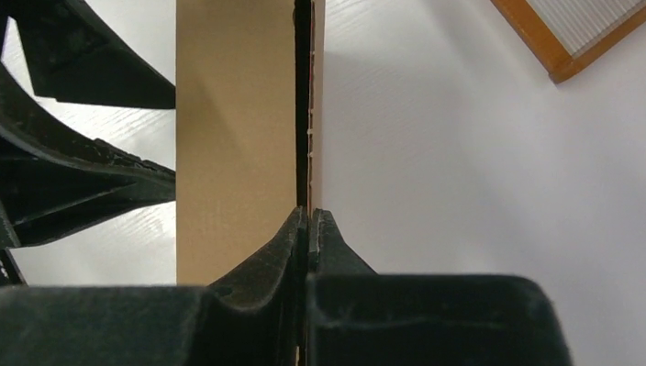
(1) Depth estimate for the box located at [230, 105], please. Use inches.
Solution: 7.2 inches.
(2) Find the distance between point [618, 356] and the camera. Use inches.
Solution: 14.5 inches.
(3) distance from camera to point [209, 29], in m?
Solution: 0.182 meters.
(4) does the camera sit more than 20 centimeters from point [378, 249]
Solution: Yes.
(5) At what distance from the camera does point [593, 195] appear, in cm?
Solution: 36.4 centimeters.
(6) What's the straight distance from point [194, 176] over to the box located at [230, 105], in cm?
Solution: 3.8 centimeters.
